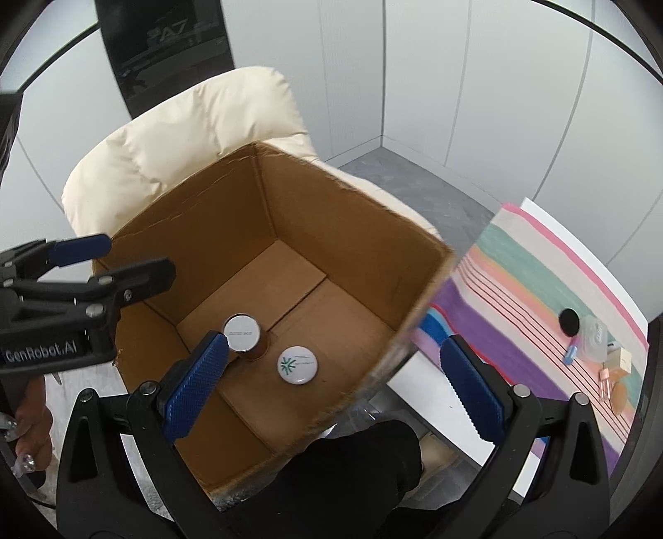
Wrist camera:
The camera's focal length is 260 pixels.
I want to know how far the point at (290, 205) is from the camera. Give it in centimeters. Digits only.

36.5

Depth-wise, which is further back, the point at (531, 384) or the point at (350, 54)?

point at (350, 54)

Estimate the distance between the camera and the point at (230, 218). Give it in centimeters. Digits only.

37.2

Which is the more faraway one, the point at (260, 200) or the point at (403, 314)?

point at (260, 200)

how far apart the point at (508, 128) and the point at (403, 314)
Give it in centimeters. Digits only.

95.3

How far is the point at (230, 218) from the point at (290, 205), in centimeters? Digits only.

9.9

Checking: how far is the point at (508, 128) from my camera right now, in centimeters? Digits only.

73.9

